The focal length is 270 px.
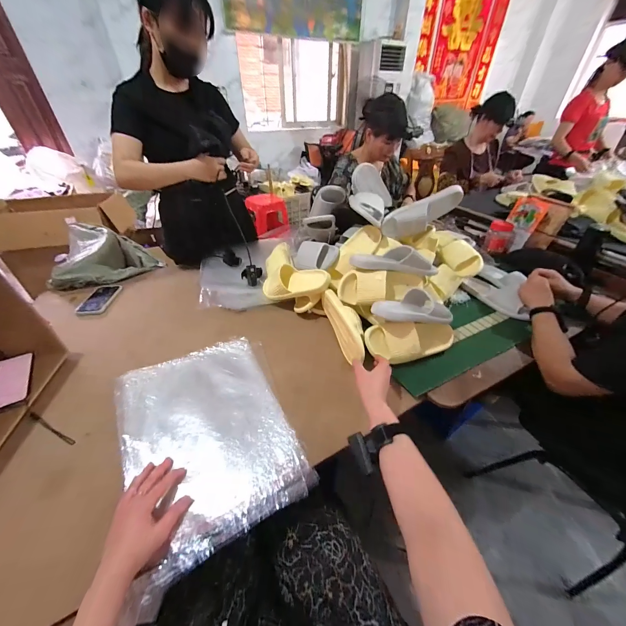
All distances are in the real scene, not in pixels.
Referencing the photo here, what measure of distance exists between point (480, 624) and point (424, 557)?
0.305ft

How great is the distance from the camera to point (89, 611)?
1.101ft

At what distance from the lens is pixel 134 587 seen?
45.1 cm

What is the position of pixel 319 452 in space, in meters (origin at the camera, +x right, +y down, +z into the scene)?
(0.012, 0.286, 0.551)

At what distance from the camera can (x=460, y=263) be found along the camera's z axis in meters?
0.954

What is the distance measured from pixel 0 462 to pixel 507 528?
159.6cm

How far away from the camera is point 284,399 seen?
62.1cm

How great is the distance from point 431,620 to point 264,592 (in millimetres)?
328

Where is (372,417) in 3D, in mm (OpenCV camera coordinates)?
(110, 195, 502)

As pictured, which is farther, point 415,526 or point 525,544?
point 525,544

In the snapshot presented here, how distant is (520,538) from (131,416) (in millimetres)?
1441

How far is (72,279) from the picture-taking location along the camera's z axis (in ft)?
3.146

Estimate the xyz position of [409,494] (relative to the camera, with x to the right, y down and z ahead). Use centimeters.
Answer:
(13.4, 25.2, 37.4)

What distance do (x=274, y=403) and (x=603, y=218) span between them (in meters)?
1.803

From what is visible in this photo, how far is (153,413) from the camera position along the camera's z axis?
1.902 ft

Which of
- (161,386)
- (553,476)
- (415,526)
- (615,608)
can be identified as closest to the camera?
(415,526)

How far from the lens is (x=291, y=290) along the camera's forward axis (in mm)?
864

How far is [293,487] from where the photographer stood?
480 mm

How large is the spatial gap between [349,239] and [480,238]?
88.0 centimetres

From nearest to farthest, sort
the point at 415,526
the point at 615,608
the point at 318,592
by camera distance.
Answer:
1. the point at 415,526
2. the point at 318,592
3. the point at 615,608

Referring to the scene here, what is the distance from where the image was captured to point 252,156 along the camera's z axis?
0.994 m

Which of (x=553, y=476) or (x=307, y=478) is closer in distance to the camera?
(x=307, y=478)

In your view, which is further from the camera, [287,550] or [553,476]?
[553,476]
